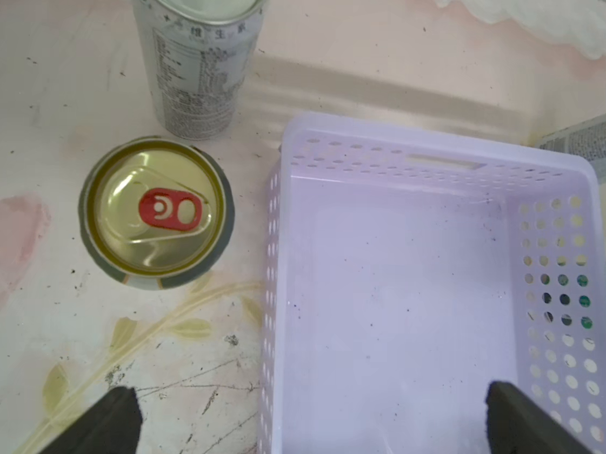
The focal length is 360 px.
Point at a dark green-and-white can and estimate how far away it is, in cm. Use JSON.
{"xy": [155, 215], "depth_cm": 15.0}
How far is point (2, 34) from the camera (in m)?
0.242
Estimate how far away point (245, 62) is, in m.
0.181
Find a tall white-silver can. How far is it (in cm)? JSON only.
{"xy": [198, 13], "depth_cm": 13.8}
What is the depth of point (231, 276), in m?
0.266
